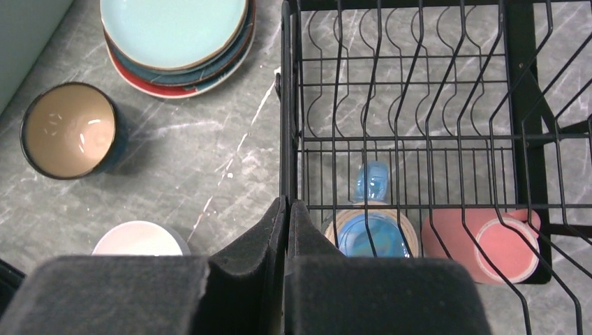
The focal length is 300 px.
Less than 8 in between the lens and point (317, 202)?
no

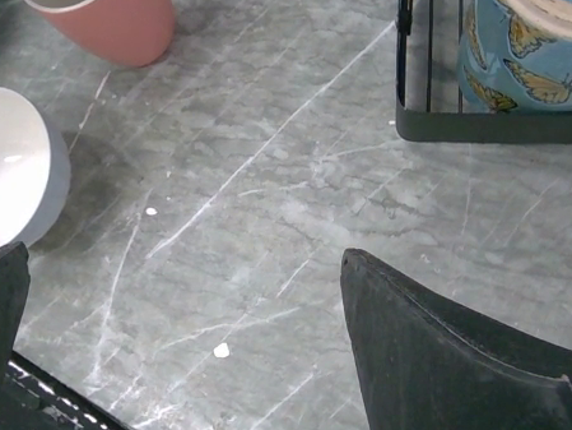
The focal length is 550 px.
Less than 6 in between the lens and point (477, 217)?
no

